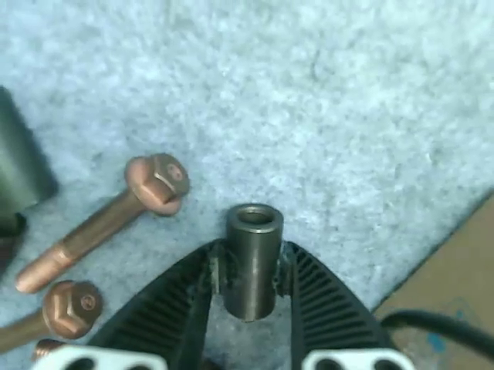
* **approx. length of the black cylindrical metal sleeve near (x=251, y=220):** 4 centimeters.
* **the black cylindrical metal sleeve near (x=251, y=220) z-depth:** 11 centimeters.
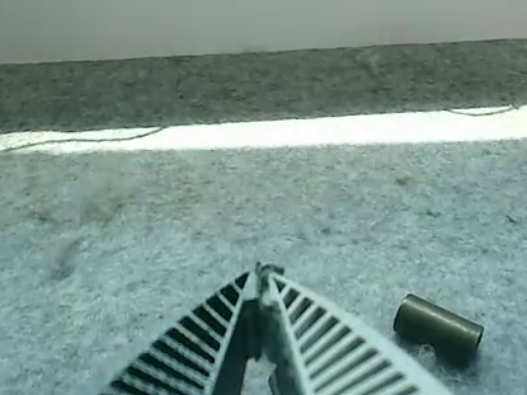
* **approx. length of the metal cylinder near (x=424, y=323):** 3 centimeters.
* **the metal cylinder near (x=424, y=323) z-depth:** 24 centimeters.
